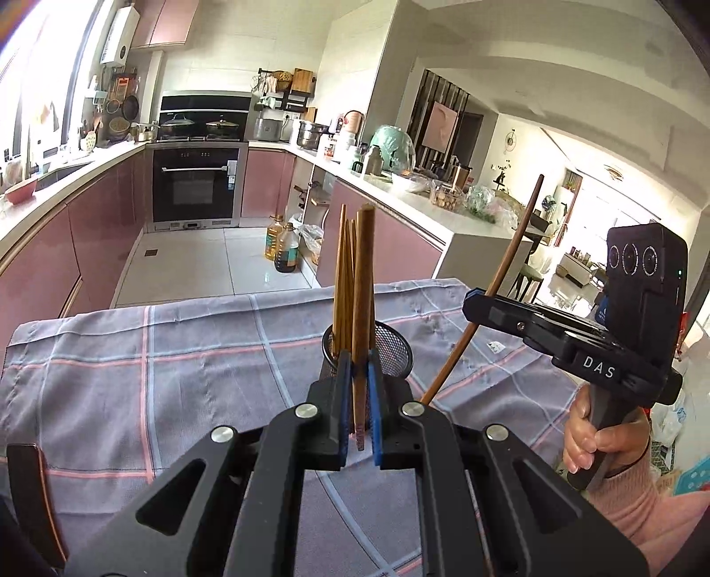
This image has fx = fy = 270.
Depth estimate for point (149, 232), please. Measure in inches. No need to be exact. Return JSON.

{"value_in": 74}

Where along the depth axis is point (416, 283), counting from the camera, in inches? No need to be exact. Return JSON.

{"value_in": 23}

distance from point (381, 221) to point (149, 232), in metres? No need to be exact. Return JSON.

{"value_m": 2.13}

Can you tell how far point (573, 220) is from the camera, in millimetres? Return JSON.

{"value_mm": 4797}

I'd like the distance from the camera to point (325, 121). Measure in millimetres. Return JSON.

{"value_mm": 2139}

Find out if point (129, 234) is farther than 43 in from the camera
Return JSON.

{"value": true}

